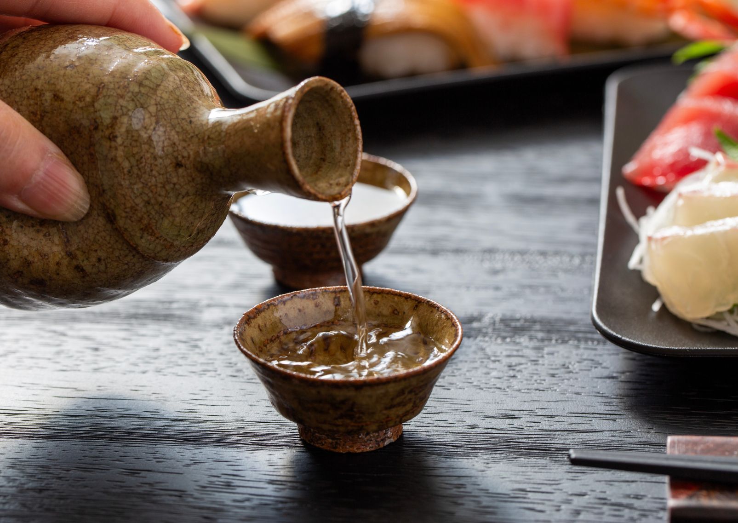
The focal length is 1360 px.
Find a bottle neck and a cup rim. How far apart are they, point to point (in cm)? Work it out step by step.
Bottle neck: at (286, 143), depth ≈ 33.4 cm
Cup rim: at (351, 380), depth ≈ 34.0 cm
Gap in the image plane ≈ 6.1 cm
Depth gap = 34.0 − 33.4 = 0.6 cm
Straight-line distance = √(gap in the image plane² + depth gap²) = √(6.1² + 0.6²) = 6.1 cm
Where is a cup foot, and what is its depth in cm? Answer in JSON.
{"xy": [351, 439], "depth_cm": 36.7}
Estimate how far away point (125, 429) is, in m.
0.384
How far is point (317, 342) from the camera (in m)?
0.381
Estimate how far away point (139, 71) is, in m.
0.356
